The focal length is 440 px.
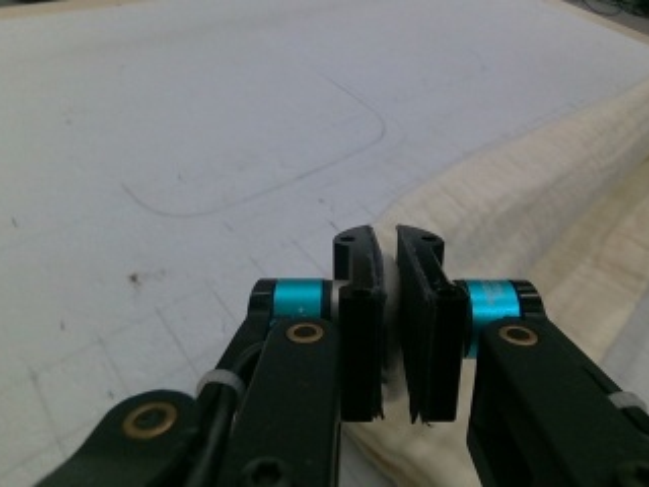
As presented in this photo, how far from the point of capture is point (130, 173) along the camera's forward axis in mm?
204

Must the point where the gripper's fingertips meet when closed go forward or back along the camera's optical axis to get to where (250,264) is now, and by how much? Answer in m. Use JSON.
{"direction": "forward", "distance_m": 0.062}

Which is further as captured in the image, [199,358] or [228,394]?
[199,358]

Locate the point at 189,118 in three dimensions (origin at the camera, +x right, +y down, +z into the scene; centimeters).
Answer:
(-7.2, -6.7, 23.9)

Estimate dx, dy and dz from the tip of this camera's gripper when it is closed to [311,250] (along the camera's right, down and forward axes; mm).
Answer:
(-19, -5, 70)

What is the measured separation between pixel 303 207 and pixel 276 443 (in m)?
0.156

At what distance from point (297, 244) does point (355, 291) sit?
0.353 feet

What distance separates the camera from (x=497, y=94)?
0.980ft

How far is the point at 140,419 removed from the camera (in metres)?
0.056

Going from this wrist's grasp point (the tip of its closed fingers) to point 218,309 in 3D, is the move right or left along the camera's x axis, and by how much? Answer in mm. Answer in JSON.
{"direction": "left", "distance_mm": 52}

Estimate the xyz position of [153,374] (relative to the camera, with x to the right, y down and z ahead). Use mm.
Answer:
(-54, 42, 141)

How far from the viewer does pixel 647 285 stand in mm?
188

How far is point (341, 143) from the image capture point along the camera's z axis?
0.783 ft

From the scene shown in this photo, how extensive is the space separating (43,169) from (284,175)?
107 mm

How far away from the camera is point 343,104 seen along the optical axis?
0.873 ft

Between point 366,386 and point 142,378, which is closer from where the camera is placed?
point 366,386

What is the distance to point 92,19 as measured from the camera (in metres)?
0.307

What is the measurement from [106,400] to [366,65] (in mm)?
259

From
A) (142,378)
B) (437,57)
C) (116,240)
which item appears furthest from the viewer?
(437,57)

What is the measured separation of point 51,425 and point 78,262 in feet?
0.201

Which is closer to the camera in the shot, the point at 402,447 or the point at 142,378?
the point at 402,447

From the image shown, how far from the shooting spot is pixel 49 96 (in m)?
0.240

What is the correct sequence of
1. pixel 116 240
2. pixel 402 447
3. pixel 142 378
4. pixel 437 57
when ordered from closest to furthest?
pixel 402 447 → pixel 142 378 → pixel 116 240 → pixel 437 57

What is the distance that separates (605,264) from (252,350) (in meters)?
0.182

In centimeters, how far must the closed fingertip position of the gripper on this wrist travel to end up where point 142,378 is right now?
8.4

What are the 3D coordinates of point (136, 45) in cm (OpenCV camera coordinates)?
(-12.1, -12.8, 28.9)

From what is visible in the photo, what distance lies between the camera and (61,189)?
0.193 m
